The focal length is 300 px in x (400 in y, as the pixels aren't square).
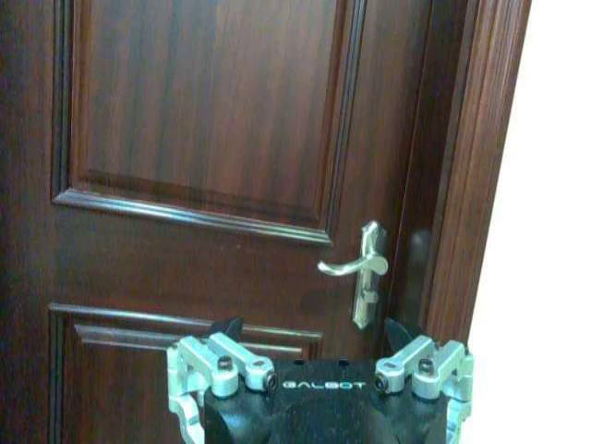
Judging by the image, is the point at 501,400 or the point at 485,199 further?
the point at 501,400

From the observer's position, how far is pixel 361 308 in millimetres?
521

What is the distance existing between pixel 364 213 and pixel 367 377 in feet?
1.320

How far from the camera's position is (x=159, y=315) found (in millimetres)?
493

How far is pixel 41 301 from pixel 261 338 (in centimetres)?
34.9

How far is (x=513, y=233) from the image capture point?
457 millimetres

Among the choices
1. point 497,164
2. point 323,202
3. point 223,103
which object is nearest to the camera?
point 497,164

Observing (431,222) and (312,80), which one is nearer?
(431,222)

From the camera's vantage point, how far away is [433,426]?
0.109m

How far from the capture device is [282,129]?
0.485 m

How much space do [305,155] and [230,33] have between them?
0.181 metres

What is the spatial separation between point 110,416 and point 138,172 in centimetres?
31.4

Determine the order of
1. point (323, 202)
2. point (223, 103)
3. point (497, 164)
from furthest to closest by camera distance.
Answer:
point (323, 202)
point (223, 103)
point (497, 164)

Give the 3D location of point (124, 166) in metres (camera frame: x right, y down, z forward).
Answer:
(-0.273, -0.071, 0.460)

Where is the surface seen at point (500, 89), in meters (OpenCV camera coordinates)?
(0.271, -0.140, 0.405)

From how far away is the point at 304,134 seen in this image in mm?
491

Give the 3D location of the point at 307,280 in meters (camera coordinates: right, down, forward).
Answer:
(0.013, 0.069, 0.519)

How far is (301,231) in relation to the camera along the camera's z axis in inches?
20.00

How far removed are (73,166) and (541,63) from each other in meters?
0.700

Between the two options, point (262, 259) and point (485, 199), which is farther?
point (262, 259)

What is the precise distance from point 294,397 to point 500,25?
460 millimetres

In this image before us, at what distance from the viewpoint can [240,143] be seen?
47.9 centimetres

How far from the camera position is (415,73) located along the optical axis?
50.2cm
